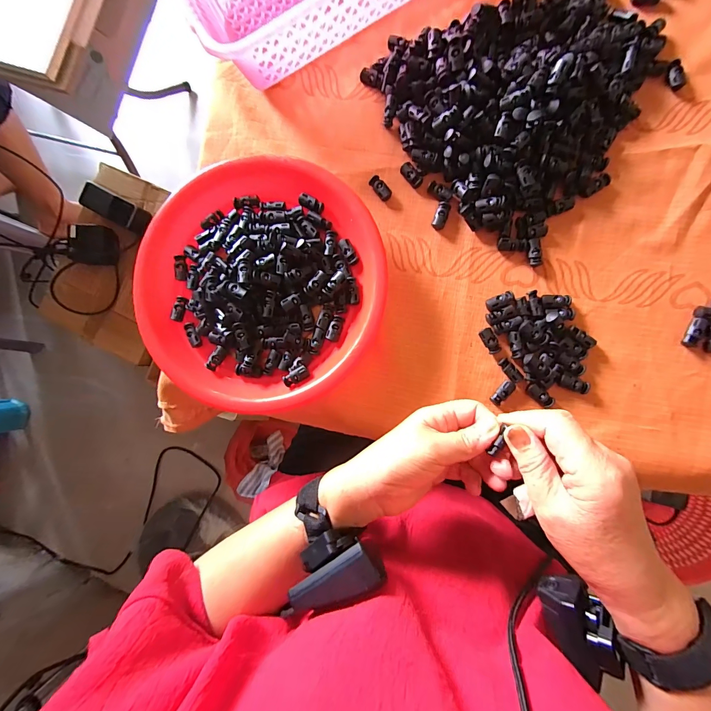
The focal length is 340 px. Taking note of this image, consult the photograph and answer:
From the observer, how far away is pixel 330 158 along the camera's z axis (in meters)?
0.379

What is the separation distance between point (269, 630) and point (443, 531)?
0.567 feet

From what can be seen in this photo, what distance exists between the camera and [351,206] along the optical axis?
1.112ft

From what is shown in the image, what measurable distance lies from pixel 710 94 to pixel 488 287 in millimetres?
288

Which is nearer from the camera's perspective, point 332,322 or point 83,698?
point 83,698

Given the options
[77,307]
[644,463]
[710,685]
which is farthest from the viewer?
[77,307]

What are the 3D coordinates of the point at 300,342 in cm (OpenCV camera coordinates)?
(-5.7, -1.3, 34.5)

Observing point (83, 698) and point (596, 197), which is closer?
point (83, 698)

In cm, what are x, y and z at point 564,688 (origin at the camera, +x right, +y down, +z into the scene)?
(12.6, 20.1, 20.2)

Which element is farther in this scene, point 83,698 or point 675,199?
point 675,199

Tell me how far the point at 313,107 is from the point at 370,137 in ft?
0.256

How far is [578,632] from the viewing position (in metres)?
0.243

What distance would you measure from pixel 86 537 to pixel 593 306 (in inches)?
54.34

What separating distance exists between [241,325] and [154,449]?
3.548ft

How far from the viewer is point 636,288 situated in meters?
0.335

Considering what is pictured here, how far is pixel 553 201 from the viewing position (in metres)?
0.337

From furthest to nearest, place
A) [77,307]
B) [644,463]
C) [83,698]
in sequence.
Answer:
[77,307], [644,463], [83,698]

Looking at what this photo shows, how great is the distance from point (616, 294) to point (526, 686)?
13.18 inches

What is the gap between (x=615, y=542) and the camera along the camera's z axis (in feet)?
0.675

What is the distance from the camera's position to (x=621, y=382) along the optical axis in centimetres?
33.1

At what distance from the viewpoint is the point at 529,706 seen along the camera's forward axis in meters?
0.193

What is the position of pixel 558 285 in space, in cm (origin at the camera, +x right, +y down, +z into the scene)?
(20.8, -7.2, 34.4)

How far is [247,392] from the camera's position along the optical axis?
345 millimetres
